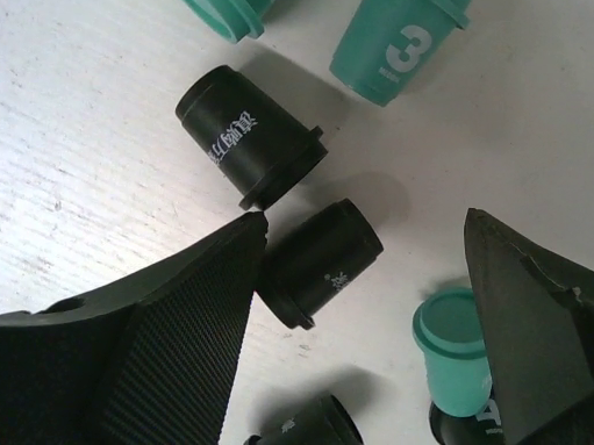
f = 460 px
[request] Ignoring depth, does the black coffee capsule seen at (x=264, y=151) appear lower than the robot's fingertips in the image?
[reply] No.
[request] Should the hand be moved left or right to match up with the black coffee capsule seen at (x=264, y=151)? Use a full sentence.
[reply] Horizontally, the black coffee capsule seen at (x=264, y=151) is offset from the gripper to the left.
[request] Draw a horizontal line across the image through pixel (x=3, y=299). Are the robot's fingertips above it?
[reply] Yes.
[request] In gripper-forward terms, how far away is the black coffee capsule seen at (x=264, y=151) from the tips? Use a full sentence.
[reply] The approach depth from the fingertips to the black coffee capsule seen at (x=264, y=151) is about 0.011 meters.
